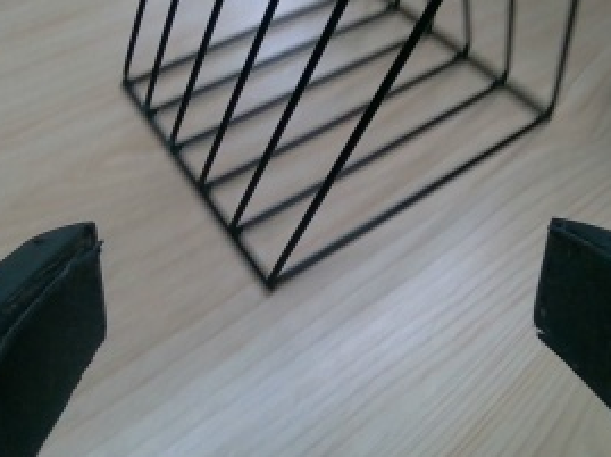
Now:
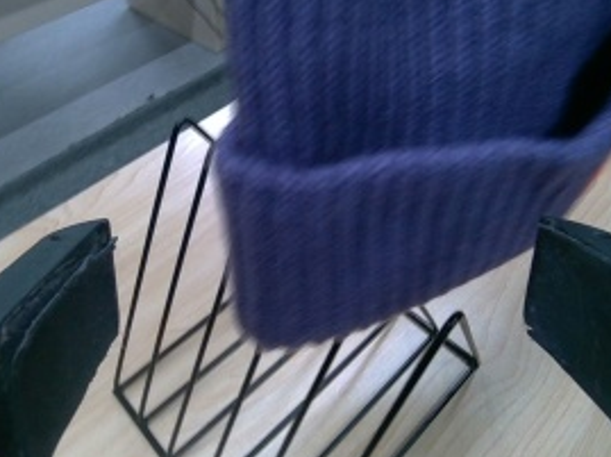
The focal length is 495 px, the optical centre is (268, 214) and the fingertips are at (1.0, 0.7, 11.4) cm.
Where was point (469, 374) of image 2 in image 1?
[538, 123]
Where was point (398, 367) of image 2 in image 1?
[456, 103]
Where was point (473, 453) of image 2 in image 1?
[531, 192]
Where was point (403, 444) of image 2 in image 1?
[449, 172]
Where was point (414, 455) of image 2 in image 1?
[459, 184]
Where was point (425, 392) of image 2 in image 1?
[484, 131]
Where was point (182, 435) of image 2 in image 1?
[183, 132]
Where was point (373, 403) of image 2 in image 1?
[419, 131]
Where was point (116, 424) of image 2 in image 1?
[119, 113]
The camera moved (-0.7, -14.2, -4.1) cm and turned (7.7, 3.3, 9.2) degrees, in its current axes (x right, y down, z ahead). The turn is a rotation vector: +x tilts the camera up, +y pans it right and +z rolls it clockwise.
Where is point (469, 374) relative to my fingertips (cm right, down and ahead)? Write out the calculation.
Same point in image 1: (538, 123)
Lens distortion: small
Without the rotation = (538, 123) rotated by (-7.7, -3.3, -9.2) degrees = (485, 154)
Shift in y = 154 - 374 = -220 px
Pixels from centre = 154 - 214 = -60 px
Depth = (focal length · move down - pixels from centre · move ahead) / shift = (495 · (-14.2) - (-60) · (-4.1)) / (-220) = (-7029 - 246) / (-220) = -7275 / (-220) = 33.1 cm
Right of the camera = (x - centre x) · depth / focal length = (469 - 268) · 33.1 / 495 = 13.4 cm
Down from the camera = (y - centre y) · depth / focal length = (374 - 214) · 33.1 / 495 = 10.7 cm
From the fingertips = (right, down, depth) - fingertips = (13.4, 10.7, 33.1) - (1.0, 0.7, 11.4) = (12.4, 10.0, 21.7) cm
Between the fingers? no
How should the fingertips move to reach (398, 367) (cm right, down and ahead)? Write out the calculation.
Same point in image 1: (456, 103)
Lens distortion: small
Without the rotation = (456, 103) rotated by (-7.7, -3.3, -9.2) degrees = (406, 147)
Shift in y = 147 - 367 = -220 px
Pixels from centre = 147 - 214 = -67 px
Depth = (focal length · move down - pixels from centre · move ahead) / shift = (495 · (-14.2) - (-67) · (-4.1)) / (-220) = (-7029 - 274.7) / (-220) = -7303.7 / (-220) = 33.2 cm
Right of the camera = (x - centre x) · depth / focal length = (398 - 268) · 33.2 / 495 = 8.7 cm
Down from the camera = (y - centre y) · depth / focal length = (367 - 214) · 33.2 / 495 = 10.3 cm
From the fingertips = (right, down, depth) - fingertips = (8.7, 10.3, 33.2) - (1.0, 0.7, 11.4) = (7.7, 9.6, 21.8) cm
Between the fingers? no
